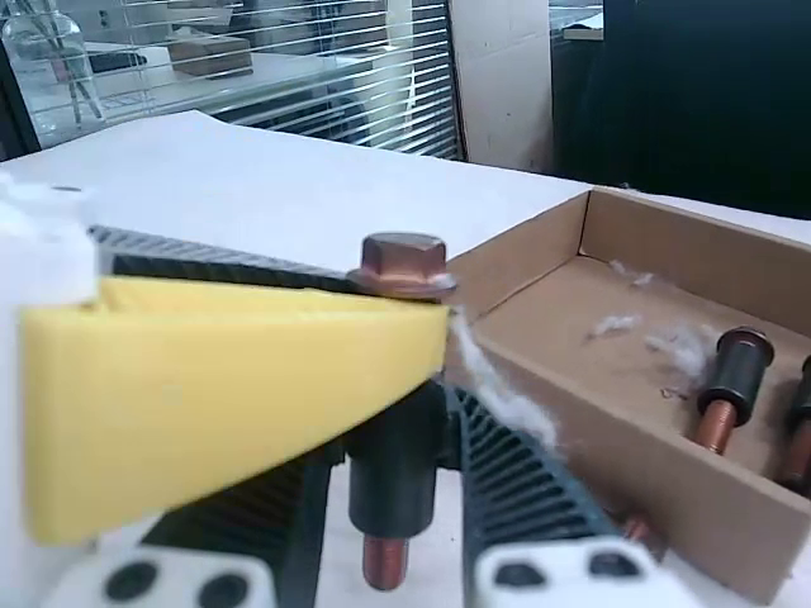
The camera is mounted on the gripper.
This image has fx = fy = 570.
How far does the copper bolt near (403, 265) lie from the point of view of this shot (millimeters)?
approximately 115 millimeters
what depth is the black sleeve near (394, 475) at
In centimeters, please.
approximately 12 centimeters
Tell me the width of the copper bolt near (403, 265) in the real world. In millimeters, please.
approximately 18 millimeters
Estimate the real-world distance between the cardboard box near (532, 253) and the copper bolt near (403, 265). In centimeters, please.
approximately 22 centimeters
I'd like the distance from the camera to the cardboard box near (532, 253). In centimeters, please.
approximately 32 centimeters
